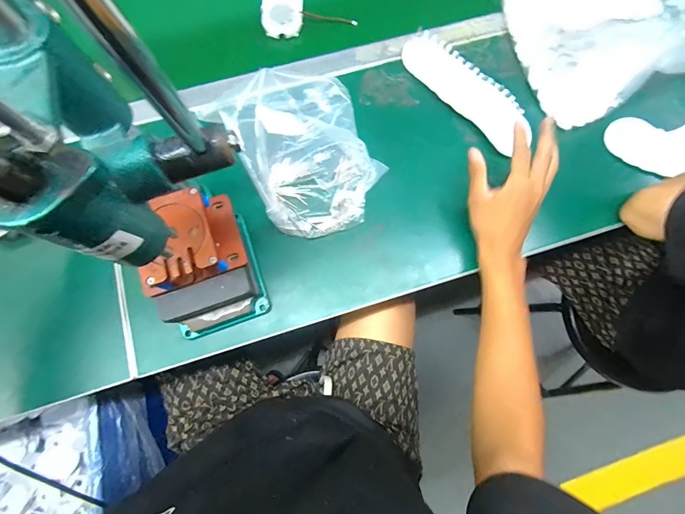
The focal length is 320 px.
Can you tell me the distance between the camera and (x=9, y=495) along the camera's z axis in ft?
2.243

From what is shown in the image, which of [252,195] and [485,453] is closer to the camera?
[485,453]

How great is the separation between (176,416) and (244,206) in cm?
37.1

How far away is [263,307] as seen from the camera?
1.320 ft

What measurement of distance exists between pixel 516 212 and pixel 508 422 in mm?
234

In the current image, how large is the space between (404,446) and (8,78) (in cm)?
58.5

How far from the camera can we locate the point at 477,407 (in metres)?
0.382

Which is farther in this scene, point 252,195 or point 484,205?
point 252,195

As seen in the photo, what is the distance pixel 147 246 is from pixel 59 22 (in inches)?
5.48

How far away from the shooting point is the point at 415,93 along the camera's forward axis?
0.477 meters

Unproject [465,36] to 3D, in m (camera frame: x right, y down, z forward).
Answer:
(0.193, -0.346, 0.500)

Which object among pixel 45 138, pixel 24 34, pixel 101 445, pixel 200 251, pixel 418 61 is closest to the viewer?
pixel 45 138

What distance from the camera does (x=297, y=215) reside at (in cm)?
42.8

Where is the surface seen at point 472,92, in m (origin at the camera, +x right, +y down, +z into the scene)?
(0.187, -0.237, 0.459)

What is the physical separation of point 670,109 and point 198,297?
0.707m

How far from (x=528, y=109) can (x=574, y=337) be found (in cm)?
53.3

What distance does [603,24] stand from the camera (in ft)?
1.457

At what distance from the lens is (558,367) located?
1057 millimetres

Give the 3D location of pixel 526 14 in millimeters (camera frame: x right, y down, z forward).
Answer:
(286, -375, 494)

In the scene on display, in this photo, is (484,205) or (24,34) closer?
(24,34)

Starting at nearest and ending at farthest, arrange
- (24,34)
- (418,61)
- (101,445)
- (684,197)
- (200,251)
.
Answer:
(24,34) < (200,251) < (684,197) < (418,61) < (101,445)

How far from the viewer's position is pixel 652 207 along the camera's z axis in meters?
0.401

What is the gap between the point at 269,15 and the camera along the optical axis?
0.483 metres
